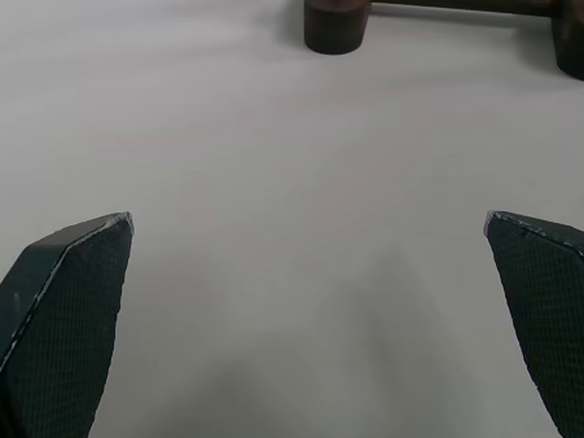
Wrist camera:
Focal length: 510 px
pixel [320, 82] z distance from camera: 189 mm
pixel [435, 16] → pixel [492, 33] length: 24 mm
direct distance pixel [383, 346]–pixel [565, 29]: 143 mm
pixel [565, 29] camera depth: 189 mm
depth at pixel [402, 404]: 116 mm
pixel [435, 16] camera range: 214 mm
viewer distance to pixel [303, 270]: 136 mm
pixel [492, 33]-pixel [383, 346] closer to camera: Pixel [383, 346]
